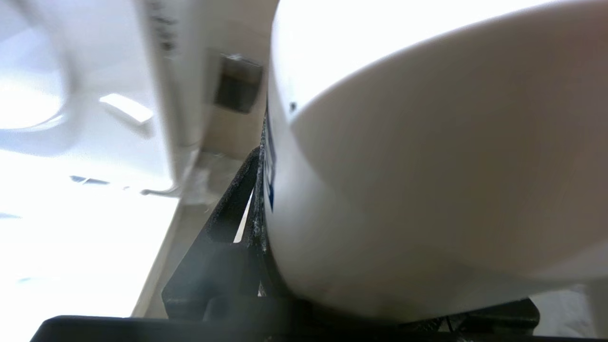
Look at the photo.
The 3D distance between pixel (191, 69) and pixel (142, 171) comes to 17.8 centimeters.
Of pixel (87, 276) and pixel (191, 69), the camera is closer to pixel (191, 69).
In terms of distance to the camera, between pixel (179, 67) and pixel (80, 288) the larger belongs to pixel (80, 288).
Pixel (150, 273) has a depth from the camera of 41.9 centimeters.
